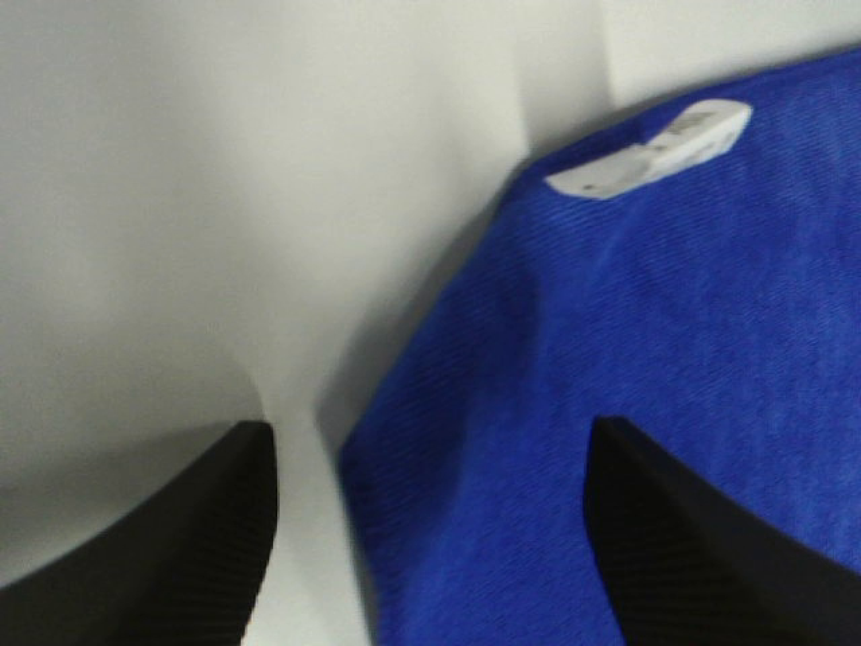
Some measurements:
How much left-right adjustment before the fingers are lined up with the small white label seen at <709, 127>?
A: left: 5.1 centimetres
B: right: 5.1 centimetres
B: right: 5.1 centimetres
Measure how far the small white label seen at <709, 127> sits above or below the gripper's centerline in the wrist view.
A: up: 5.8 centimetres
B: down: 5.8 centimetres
A: up: 5.8 centimetres
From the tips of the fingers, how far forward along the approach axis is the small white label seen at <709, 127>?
2.2 centimetres.
